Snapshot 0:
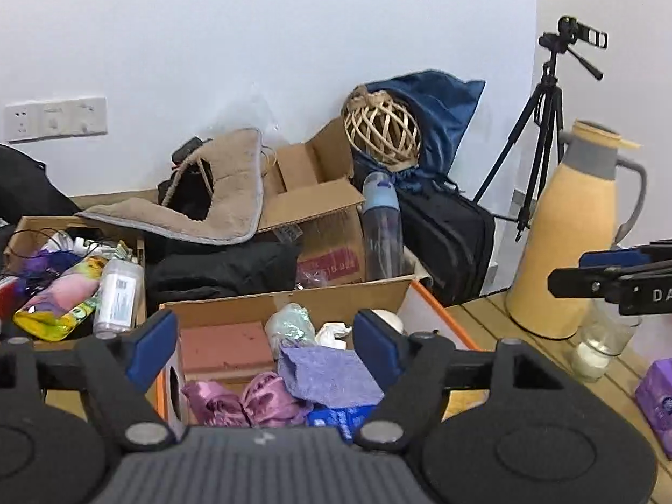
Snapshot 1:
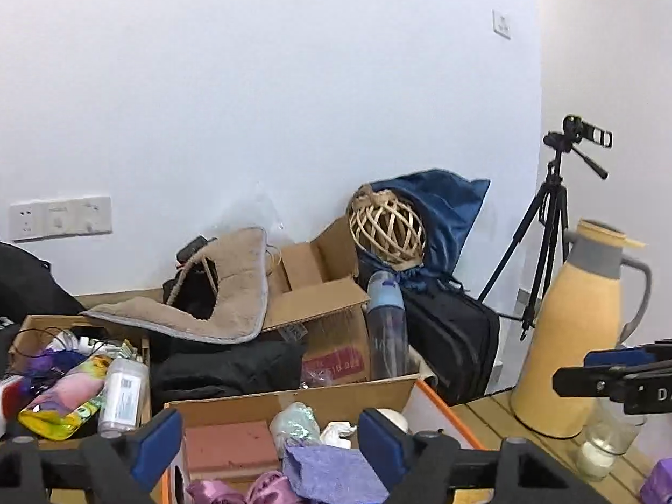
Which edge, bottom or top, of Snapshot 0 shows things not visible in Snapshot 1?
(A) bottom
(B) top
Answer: (A)
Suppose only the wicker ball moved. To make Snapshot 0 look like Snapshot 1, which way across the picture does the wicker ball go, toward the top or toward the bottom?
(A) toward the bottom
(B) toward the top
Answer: (A)
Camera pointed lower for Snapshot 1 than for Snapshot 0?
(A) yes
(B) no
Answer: (B)
